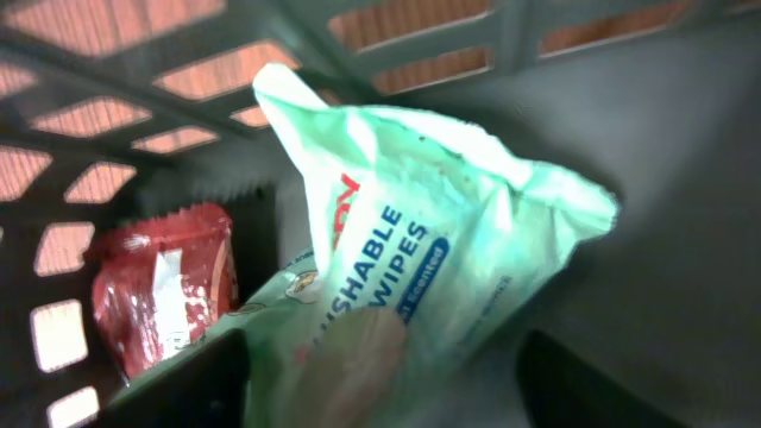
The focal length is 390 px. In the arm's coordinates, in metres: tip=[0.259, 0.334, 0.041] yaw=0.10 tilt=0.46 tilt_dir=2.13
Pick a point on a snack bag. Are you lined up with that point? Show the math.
Snack bag: pixel (164, 287)
Spot straight below the gripper: (379, 351)
Error right in the picture ≈ -0.063 m
Error up in the picture ≈ 0.012 m
Picture right, in the arm's axes = (cos(yaw), sin(yaw)) = (cos(0.10), sin(0.10)) = (0.995, 0.100)
Picture up, in the arm's axes = (-sin(yaw), cos(yaw)) = (-0.100, 0.995)
Move = error right × picture right + error up × picture up = -0.063 × (0.995, 0.100) + 0.012 × (-0.100, 0.995) = (-0.064, 0.006) m
Target = tip + move = (0.259, 0.334) + (-0.064, 0.006) = (0.195, 0.340) m
Distance to move = √((-0.064)² + 0.006²) = 0.064 m
Lined up (within 0.02 m)? 0.064 ≥ 0.02, so no
